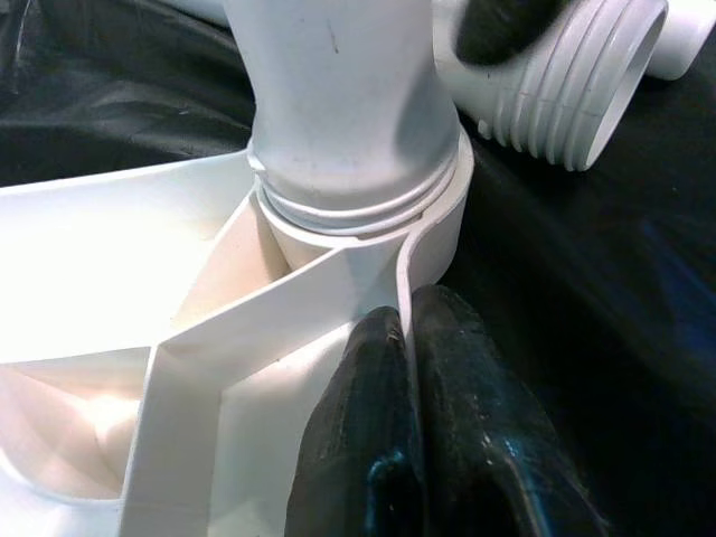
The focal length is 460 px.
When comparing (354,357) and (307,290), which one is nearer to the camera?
(354,357)

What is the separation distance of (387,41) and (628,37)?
7.7 centimetres

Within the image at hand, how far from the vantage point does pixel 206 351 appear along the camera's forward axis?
12.7 centimetres

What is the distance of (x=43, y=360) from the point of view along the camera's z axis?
0.136 m

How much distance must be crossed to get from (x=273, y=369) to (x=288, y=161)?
6.8 centimetres

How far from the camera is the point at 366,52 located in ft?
0.261

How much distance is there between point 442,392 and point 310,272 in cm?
5.6

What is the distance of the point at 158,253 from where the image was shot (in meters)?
0.178

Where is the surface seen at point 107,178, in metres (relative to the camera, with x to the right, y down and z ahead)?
(-0.091, -0.032, 0.163)

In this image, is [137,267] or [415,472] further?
[137,267]

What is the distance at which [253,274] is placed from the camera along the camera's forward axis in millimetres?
143

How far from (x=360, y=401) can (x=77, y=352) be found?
0.109m

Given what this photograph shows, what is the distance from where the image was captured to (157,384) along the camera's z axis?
0.386 feet

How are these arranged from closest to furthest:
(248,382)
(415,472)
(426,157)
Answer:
(415,472) < (426,157) < (248,382)

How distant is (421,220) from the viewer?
0.106 metres

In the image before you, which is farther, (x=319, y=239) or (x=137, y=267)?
(x=137, y=267)

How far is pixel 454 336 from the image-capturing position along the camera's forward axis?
72mm

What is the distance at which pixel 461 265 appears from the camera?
0.146 m

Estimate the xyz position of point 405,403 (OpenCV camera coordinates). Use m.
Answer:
(0.006, 0.019, 0.063)

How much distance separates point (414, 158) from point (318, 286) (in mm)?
41

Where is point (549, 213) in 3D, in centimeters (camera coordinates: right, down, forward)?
(6.3, -1.8, 15.2)

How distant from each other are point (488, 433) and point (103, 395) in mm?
134

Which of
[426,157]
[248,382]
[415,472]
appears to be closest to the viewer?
[415,472]
